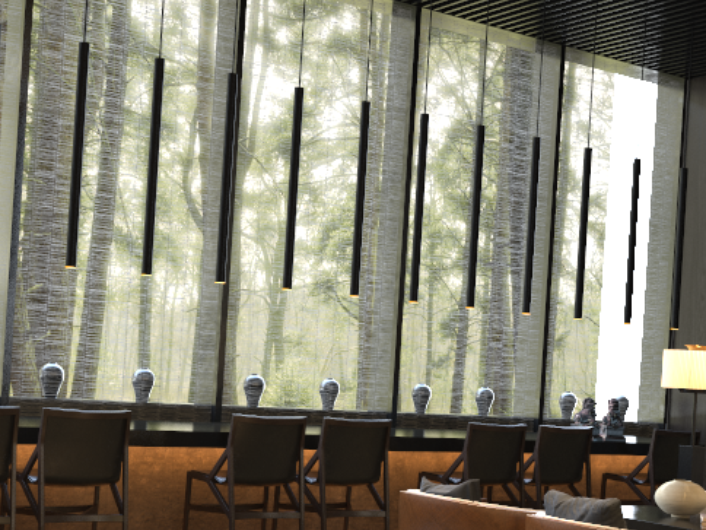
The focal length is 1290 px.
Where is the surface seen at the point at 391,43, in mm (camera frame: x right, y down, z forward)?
(314, -1746, 10420)

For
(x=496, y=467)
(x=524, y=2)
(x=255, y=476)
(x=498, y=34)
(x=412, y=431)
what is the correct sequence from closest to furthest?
(x=255, y=476) < (x=496, y=467) < (x=412, y=431) < (x=524, y=2) < (x=498, y=34)

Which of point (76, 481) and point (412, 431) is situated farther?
point (412, 431)

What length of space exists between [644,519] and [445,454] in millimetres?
3202

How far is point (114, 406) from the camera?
8.80m

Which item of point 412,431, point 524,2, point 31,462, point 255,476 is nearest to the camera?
point 31,462

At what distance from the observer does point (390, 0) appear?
10064 millimetres

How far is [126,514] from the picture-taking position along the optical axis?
660 centimetres

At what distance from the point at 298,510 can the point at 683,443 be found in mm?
3095

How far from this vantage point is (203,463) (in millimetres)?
7741

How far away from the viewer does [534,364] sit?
35.4ft

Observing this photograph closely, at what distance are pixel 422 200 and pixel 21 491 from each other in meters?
3.22

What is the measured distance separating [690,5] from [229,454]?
5.03 metres

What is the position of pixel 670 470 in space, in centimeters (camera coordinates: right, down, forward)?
(222, 143, 882)

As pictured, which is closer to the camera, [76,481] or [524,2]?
[76,481]

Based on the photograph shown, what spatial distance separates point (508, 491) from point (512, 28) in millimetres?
4200

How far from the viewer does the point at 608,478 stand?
354 inches

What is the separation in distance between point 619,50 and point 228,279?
406 centimetres

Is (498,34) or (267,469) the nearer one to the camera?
(267,469)

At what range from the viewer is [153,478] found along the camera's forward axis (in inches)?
298

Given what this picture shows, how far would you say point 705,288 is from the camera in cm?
1132

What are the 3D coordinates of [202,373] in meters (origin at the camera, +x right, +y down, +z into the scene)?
(-1.06, 0.76, 9.15)

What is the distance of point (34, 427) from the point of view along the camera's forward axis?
687 cm
